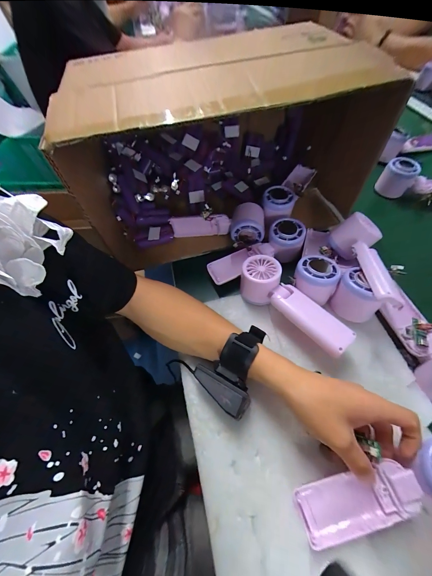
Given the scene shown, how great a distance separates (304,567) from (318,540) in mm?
23

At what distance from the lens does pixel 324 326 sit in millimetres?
276

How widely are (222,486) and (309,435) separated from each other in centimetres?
10.9

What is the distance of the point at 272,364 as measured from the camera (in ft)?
0.797

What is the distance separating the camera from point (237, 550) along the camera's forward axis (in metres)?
0.213

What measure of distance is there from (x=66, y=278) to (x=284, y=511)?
12.28 inches

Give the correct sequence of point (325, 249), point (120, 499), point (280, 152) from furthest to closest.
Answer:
point (280, 152), point (325, 249), point (120, 499)

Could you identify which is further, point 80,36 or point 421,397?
point 80,36

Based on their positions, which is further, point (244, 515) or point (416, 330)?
point (416, 330)

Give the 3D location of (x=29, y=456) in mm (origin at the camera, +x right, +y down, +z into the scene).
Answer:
(-133, 120, 164)

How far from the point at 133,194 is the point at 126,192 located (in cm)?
1.1

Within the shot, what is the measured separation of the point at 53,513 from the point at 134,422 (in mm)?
122

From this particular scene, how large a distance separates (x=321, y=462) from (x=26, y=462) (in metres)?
0.267

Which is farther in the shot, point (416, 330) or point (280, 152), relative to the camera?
point (280, 152)

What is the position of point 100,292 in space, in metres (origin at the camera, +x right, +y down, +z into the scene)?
(-0.134, 0.005, 0.266)

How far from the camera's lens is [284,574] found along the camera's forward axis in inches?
7.93

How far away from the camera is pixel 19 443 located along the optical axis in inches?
6.32

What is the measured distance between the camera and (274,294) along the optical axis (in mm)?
310

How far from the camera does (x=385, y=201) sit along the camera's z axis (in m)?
0.489

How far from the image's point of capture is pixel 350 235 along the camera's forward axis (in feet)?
1.147

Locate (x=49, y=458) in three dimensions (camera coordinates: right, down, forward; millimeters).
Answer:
(-125, 128, 173)

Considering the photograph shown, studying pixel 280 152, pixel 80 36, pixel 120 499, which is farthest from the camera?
pixel 80 36

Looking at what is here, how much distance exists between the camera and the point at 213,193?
480 mm
